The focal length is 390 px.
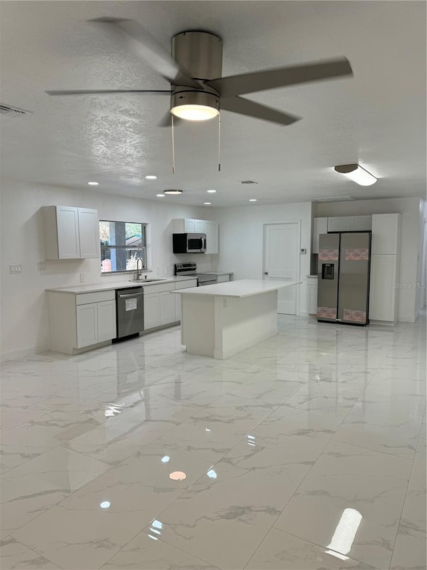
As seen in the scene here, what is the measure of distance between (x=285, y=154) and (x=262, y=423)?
8.22ft

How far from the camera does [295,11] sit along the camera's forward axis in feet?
4.86

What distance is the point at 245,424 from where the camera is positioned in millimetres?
3254

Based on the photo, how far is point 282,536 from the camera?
6.57 feet

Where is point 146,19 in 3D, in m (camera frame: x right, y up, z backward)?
(-0.27, 1.06, -1.56)

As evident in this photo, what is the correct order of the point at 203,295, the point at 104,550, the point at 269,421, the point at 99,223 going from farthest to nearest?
the point at 99,223 → the point at 203,295 → the point at 269,421 → the point at 104,550

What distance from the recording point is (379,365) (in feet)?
16.0

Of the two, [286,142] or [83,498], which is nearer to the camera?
[83,498]

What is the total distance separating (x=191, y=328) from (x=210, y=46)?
13.7 feet

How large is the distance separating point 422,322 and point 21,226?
7.14 meters

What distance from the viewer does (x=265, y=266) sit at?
28.7 feet

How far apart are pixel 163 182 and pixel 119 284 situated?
189 cm

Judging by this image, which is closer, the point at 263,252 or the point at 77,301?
the point at 77,301

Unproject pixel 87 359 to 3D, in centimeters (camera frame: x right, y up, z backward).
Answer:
(-167, -99, -518)

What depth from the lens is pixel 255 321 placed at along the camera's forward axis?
20.0ft

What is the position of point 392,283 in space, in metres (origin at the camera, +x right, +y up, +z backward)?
(3.26, 0.02, -7.12)

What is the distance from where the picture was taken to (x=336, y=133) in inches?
123

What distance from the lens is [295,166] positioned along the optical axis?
173 inches

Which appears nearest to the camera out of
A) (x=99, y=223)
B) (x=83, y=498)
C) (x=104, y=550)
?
(x=104, y=550)

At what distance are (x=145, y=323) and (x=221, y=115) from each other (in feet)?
14.4

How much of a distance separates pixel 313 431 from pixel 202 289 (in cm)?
296

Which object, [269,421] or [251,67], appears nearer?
[251,67]

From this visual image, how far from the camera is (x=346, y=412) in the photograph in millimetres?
3484
